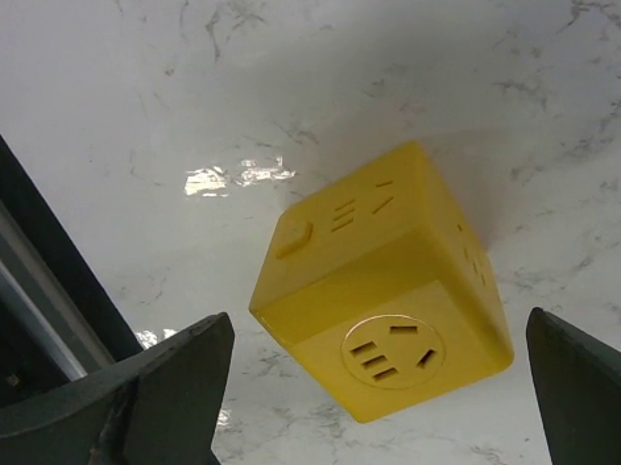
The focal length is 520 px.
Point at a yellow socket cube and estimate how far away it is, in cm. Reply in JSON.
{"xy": [376, 290], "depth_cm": 14.0}
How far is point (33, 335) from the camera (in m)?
0.23
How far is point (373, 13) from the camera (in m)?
0.15
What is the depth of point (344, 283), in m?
0.14
